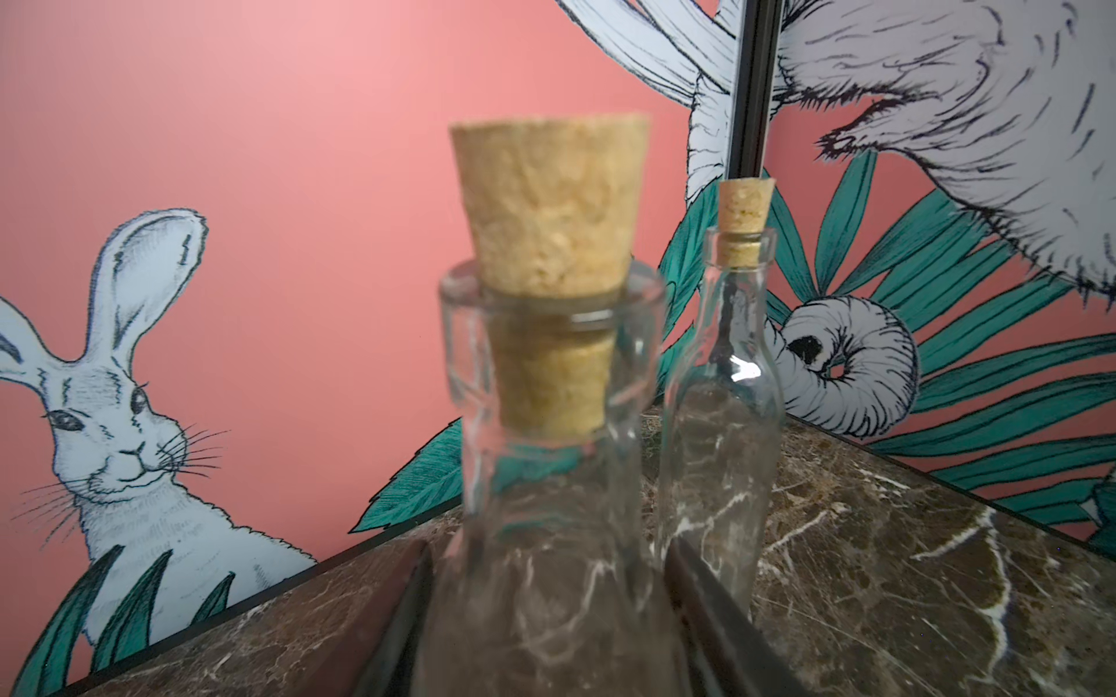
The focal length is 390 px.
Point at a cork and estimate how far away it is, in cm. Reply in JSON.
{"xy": [741, 194], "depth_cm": 16.6}
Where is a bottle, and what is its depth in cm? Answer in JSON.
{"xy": [722, 408], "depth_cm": 18.4}
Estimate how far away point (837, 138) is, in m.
0.453
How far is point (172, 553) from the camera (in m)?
0.299
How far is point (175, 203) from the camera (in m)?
0.255
